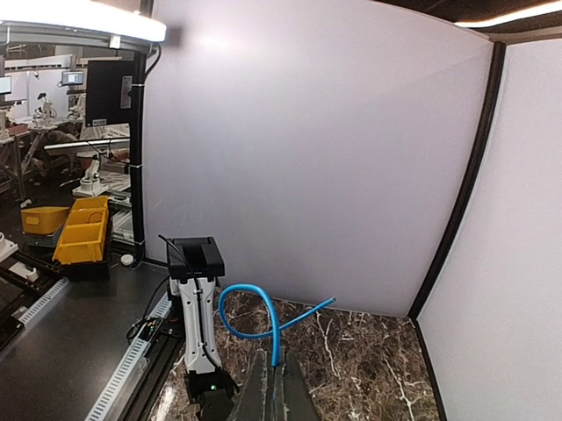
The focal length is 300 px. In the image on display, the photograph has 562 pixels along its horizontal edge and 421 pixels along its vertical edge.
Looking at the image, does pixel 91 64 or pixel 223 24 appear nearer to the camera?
pixel 223 24

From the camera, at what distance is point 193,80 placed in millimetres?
769

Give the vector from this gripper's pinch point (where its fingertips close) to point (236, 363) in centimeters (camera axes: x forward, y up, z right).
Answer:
(60.6, -33.7, -9.2)

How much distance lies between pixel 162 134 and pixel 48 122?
334.4 centimetres

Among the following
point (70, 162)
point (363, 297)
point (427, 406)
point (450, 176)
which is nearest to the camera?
point (427, 406)

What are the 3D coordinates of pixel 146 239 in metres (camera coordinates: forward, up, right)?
(1.001, -0.098, -0.448)

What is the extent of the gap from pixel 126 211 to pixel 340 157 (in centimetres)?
102.4

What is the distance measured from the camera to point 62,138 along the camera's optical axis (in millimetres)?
2922

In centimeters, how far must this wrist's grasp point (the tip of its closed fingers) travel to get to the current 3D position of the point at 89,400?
69.0

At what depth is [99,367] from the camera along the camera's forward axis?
587mm

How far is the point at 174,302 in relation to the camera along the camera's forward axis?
0.765 metres

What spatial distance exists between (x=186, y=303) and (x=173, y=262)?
0.239 ft

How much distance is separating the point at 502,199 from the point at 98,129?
1355 millimetres

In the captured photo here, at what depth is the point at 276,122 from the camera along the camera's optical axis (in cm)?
79.2

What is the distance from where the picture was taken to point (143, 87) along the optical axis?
78.7cm

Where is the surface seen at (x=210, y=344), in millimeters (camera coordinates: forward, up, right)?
(478, -229, -107)

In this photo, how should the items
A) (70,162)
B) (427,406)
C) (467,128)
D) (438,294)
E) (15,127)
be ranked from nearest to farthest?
(427,406)
(467,128)
(438,294)
(15,127)
(70,162)

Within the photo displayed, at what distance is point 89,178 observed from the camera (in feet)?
4.383

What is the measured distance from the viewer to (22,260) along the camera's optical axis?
0.833m

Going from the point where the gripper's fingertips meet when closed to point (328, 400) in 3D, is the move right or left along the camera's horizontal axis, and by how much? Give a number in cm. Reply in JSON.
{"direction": "right", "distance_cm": 13.6}

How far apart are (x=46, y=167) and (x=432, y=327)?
4153 millimetres

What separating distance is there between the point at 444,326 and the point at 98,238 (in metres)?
1.090

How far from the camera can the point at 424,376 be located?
27.47 inches

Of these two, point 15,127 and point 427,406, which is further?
point 15,127

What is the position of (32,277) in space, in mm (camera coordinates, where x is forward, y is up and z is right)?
(778, -224, -815)

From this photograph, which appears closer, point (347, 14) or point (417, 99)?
point (347, 14)

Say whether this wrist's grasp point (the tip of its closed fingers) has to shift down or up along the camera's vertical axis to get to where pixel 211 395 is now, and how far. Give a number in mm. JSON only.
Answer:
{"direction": "down", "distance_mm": 234}
